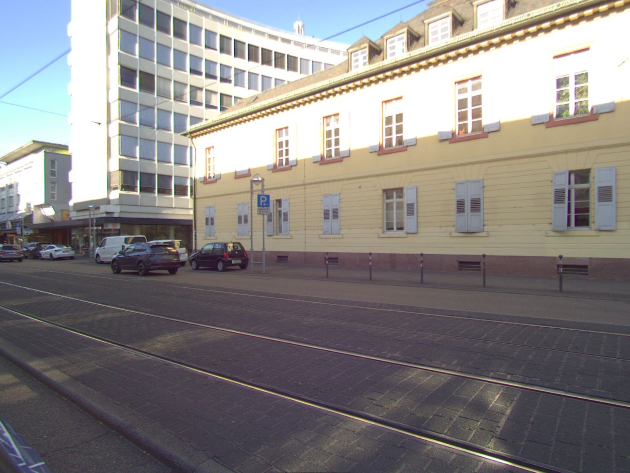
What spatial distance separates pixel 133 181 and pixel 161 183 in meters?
2.81

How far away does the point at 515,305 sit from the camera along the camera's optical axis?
8543mm

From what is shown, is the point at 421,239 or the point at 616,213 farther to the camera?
the point at 421,239

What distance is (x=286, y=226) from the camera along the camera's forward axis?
2224 cm

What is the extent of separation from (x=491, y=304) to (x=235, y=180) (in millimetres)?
19243

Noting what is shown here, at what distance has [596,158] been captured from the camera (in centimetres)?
1303

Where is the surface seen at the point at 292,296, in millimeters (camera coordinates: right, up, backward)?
(-569, -1469, -9970)

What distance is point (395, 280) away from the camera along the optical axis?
1414 cm

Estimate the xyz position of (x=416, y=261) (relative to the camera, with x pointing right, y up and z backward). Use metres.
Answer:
(4.44, -1.05, -17.14)

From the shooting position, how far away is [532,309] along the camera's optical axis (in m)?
8.03

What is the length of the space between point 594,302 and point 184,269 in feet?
50.0

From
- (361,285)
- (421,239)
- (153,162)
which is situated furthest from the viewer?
(153,162)

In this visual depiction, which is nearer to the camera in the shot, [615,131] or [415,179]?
[615,131]

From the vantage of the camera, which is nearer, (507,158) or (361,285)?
(361,285)

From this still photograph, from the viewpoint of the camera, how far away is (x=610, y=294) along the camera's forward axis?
992 cm

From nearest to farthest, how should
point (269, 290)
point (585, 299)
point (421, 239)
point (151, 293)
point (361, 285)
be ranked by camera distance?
point (585, 299), point (151, 293), point (269, 290), point (361, 285), point (421, 239)

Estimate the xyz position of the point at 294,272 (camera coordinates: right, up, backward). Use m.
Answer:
(-0.96, -1.64, -18.23)

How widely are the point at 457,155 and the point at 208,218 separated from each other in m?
17.2

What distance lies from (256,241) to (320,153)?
671cm

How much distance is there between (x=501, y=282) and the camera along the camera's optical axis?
41.3ft

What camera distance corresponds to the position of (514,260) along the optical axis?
14620 millimetres

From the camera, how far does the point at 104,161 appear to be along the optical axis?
37.9 meters

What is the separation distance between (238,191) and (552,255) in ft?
57.5
